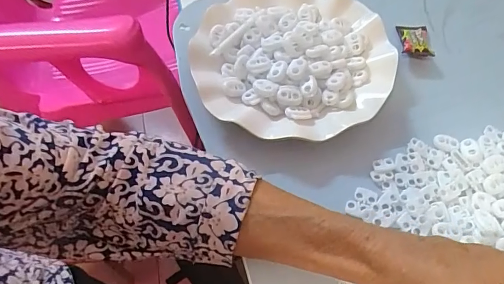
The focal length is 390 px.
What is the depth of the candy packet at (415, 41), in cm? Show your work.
Endpoints: (396, 25), (434, 55)
Real size: about 4.9 cm
Size in the image = sqrt((434 - 396)^2 + (55 - 25)^2) = 48 px
Distance from the camera = focal length * real size / size in the image = 390 * 4.9 / 48 = 39.8 cm
